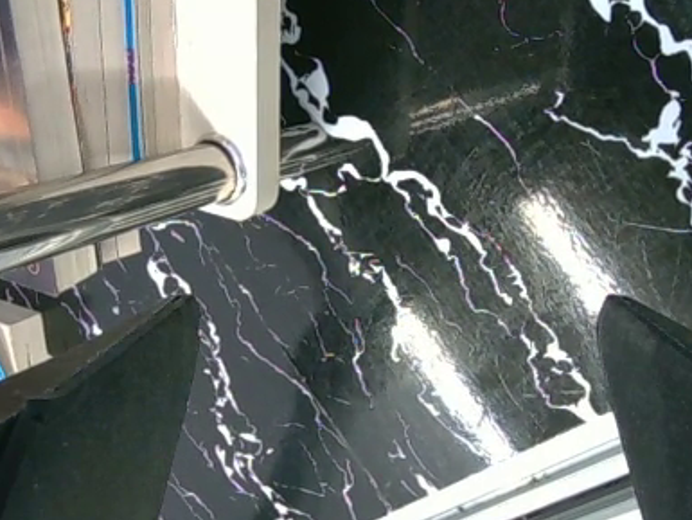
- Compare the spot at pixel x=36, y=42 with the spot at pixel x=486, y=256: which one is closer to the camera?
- The spot at pixel x=36, y=42
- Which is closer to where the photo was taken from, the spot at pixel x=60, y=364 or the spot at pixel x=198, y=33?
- The spot at pixel x=60, y=364
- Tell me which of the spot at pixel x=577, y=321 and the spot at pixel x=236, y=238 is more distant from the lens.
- The spot at pixel x=236, y=238
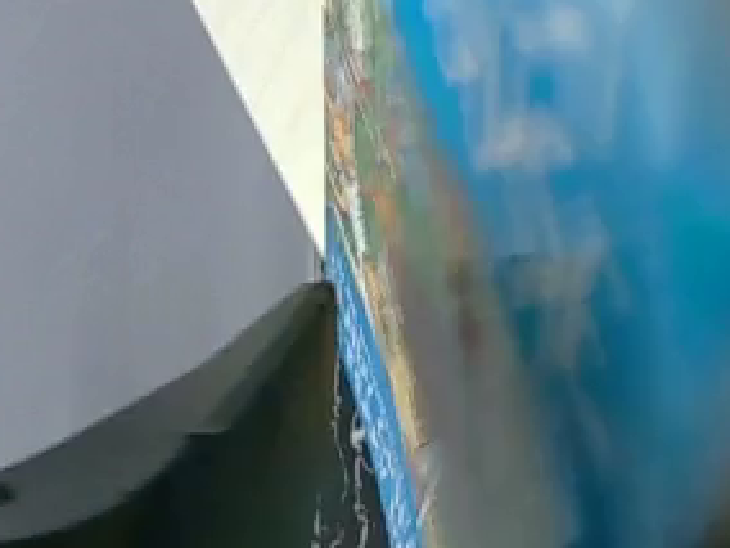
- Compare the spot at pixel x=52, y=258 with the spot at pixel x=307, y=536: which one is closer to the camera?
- The spot at pixel x=307, y=536
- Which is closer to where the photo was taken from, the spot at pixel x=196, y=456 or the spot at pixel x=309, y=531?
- The spot at pixel x=196, y=456
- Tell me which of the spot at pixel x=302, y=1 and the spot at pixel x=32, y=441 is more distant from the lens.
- The spot at pixel x=32, y=441
